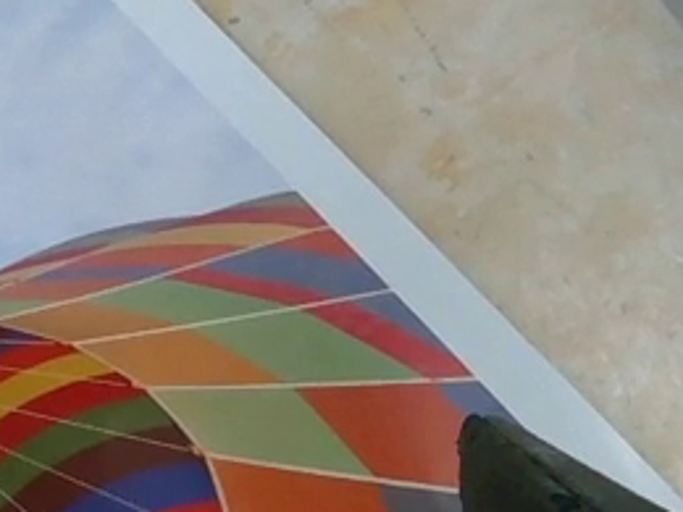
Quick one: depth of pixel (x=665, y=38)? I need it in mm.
About 338 millimetres
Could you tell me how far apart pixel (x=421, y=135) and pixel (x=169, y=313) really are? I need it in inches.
About 3.4 inches
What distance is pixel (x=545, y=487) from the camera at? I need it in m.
About 0.124 metres
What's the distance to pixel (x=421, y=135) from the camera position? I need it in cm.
About 32.7 centimetres
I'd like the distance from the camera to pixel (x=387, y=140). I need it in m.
About 0.326 metres
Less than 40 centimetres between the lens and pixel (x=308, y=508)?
Yes
